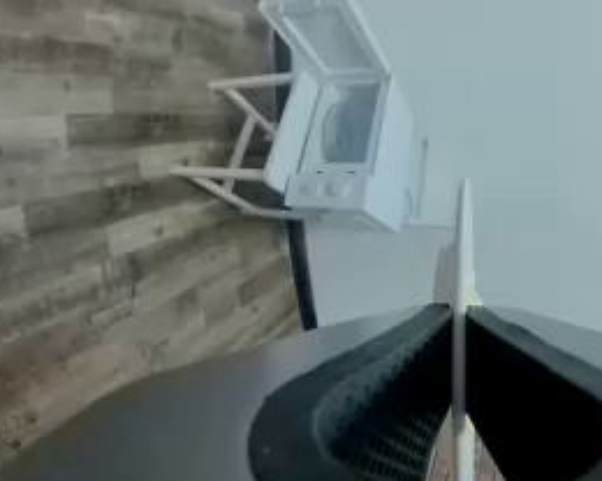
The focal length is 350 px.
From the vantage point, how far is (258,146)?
1514 millimetres

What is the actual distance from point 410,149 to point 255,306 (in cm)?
94.7

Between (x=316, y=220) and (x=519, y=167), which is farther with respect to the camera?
(x=316, y=220)

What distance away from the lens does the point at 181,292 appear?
1.30 meters

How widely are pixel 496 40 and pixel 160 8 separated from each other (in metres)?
1.18

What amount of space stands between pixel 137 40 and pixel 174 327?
907mm

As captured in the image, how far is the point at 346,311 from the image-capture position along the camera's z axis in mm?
1772

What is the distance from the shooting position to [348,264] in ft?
5.48

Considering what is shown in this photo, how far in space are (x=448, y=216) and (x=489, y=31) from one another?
2.379ft

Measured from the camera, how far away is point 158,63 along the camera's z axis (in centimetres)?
107.9

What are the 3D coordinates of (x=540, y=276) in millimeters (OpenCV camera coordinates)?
(934, 200, 1221)

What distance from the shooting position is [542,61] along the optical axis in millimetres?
921

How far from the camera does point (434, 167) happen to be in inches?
44.64

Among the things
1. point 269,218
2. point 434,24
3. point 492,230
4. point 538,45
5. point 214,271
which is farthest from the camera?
point 269,218

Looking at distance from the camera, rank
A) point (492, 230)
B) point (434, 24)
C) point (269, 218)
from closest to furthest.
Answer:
point (434, 24), point (492, 230), point (269, 218)

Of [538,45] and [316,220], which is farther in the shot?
[316,220]

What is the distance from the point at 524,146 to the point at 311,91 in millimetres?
807

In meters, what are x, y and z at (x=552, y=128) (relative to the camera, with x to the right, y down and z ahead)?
(0.890, -0.379, 0.992)

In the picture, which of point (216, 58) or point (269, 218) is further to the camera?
point (269, 218)

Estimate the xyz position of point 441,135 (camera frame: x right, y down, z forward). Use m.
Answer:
(0.489, -0.371, 1.153)

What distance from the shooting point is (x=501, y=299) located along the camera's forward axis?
134.6 cm

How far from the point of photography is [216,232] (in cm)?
141.3

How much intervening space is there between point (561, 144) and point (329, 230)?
3.522 ft
